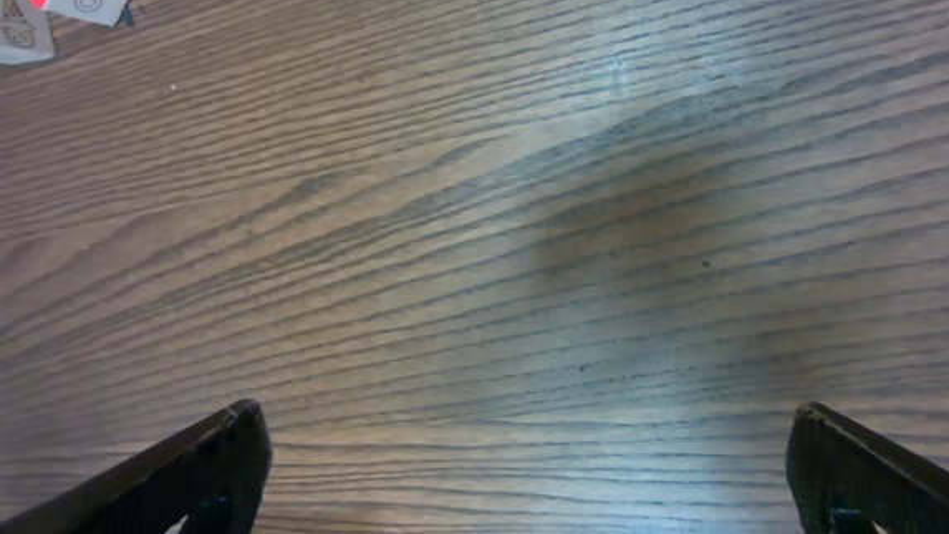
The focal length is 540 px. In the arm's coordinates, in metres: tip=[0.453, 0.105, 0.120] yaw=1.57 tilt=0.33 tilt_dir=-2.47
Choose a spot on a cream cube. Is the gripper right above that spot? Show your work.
Cream cube: at (27, 37)
Spot straight below the gripper: (592, 269)
Error right in the image ≈ -0.273 m
Error up in the image ≈ 0.099 m
Image right, in the arm's axes = (cos(yaw), sin(yaw)) = (cos(1.57), sin(1.57)) = (0.001, 1.000)
Image up, in the arm's axes = (-sin(yaw), cos(yaw)) = (-1.000, 0.001)
Move = error right * image right + error up * image up = -0.273 * (0.001, 1.000) + 0.099 * (-1.000, 0.001) = (-0.099, -0.273) m
New position = tip + move = (0.453, 0.105) + (-0.099, -0.273) = (0.354, -0.168) m
Length of the move = sqrt((-0.099)^2 + (-0.273)^2) = 0.290 m
Lined up (within 0.02 m)? 0.290 >= 0.02, so no
